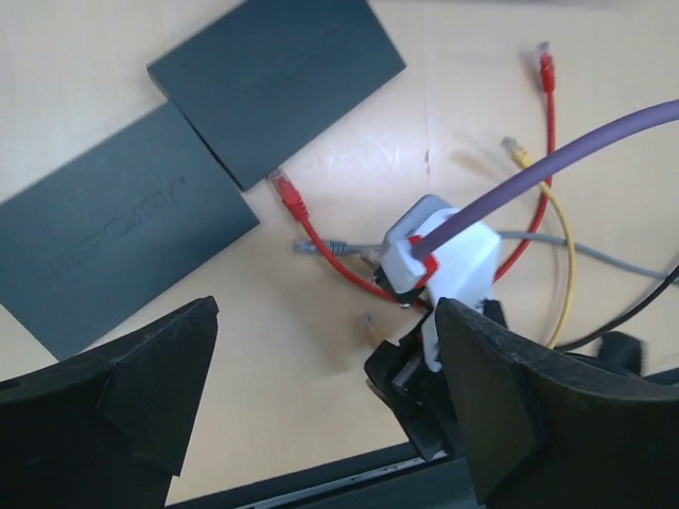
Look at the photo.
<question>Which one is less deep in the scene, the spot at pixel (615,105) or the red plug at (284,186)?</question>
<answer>the red plug at (284,186)</answer>
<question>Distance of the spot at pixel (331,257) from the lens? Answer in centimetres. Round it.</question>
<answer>33 cm</answer>
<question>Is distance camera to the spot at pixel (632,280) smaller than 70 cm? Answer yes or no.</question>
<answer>yes</answer>
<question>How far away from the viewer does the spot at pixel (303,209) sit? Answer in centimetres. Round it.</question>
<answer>32 cm</answer>
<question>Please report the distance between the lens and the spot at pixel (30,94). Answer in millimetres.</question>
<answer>262 mm</answer>
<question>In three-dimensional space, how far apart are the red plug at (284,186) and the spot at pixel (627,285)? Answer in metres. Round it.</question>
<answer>0.40 m</answer>
